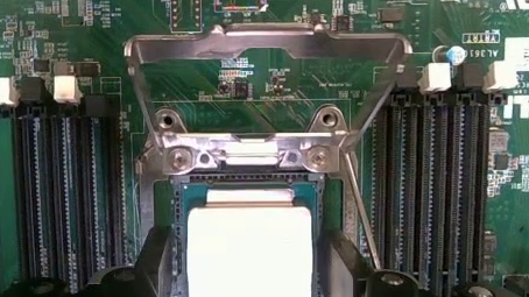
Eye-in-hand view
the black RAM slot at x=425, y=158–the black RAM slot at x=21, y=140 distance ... 137 mm
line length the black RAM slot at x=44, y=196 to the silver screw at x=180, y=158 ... 49 mm
